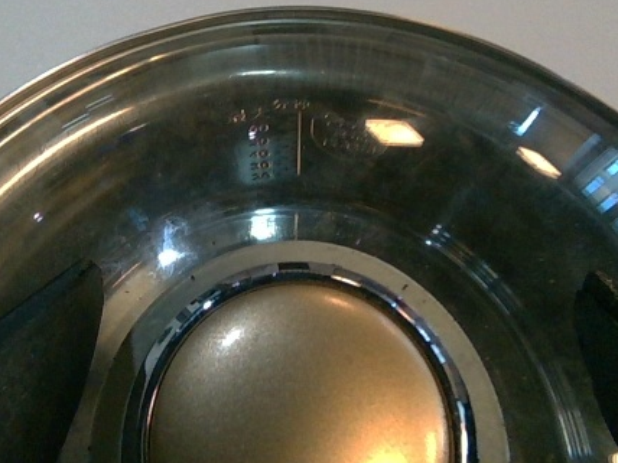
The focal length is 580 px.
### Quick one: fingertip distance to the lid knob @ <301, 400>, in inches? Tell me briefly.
The separation between the fingertips and the lid knob @ <301, 400> measures 1 inch.

